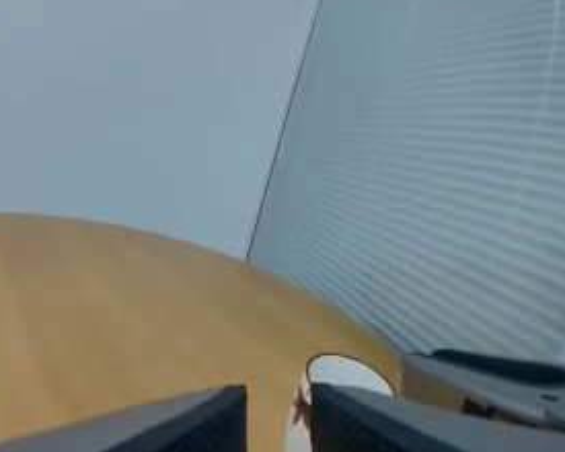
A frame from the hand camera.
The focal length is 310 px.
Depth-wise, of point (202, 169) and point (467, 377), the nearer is point (467, 377).
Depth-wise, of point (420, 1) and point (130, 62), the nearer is point (420, 1).
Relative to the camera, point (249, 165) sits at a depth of 1.230 meters.
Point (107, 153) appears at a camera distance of 1.134 meters.
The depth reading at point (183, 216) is 1.230 meters.
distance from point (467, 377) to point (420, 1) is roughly 0.844 meters
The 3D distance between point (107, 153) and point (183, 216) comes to 0.409 meters.
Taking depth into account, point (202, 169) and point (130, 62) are 0.533 meters apart.
